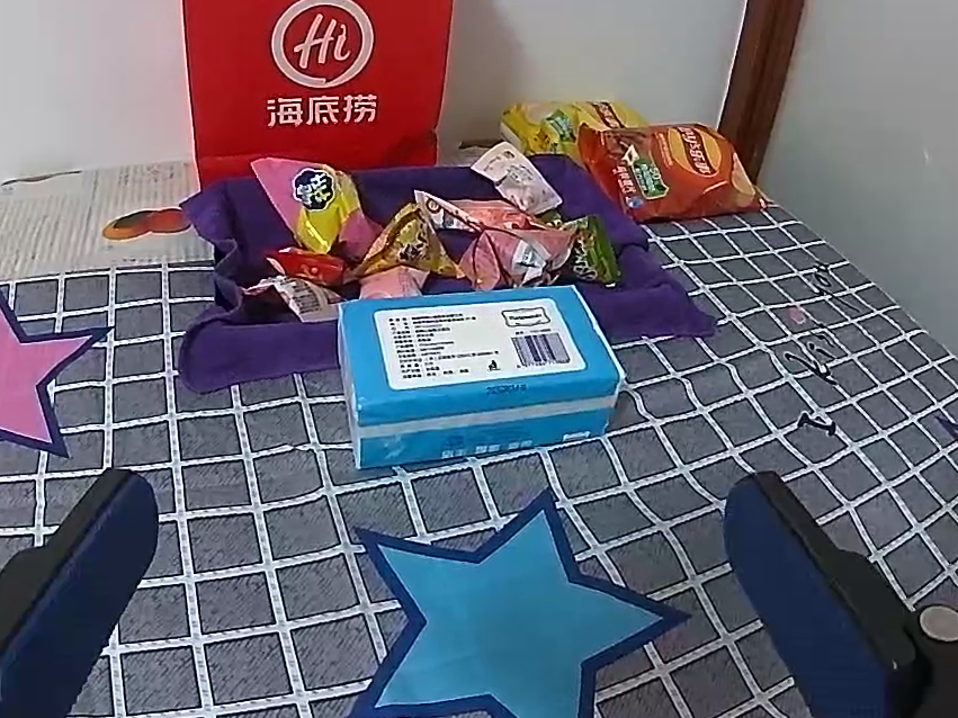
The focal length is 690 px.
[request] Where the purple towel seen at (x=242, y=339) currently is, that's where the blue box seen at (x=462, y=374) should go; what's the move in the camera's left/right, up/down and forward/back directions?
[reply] left by 5.4 inches, up by 0.6 inches and forward by 1.8 inches
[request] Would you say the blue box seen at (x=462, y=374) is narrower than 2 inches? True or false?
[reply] false
